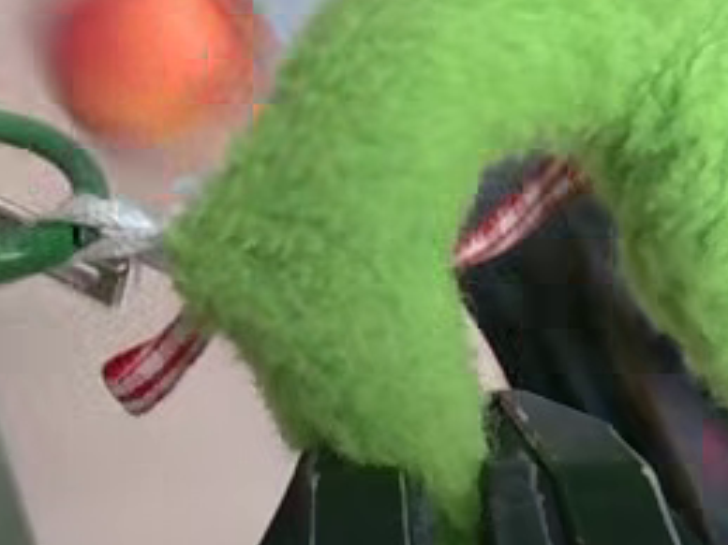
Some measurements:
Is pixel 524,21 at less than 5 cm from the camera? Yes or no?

No.

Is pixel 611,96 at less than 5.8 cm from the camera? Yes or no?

No.

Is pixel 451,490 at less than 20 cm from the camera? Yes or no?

Yes.

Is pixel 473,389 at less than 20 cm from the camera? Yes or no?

Yes.

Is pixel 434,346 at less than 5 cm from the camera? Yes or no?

No.

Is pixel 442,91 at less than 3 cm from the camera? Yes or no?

No.

